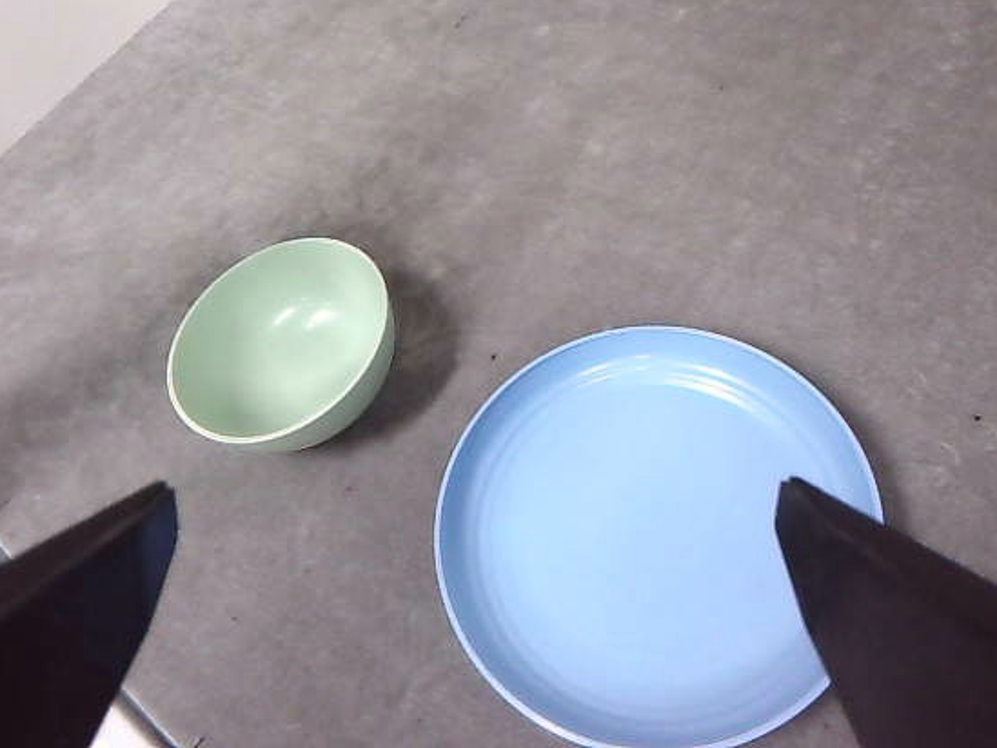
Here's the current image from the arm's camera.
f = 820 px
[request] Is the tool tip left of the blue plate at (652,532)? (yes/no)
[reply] Yes
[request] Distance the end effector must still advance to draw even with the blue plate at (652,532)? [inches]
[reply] Approximately 9 inches
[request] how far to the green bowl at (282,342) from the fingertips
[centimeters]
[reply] Approximately 42 centimeters
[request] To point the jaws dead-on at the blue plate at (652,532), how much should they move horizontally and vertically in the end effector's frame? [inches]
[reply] Right: 3 inches, down: 7 inches
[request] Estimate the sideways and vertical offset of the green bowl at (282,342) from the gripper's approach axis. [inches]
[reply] Left: 5 inches, down: 5 inches
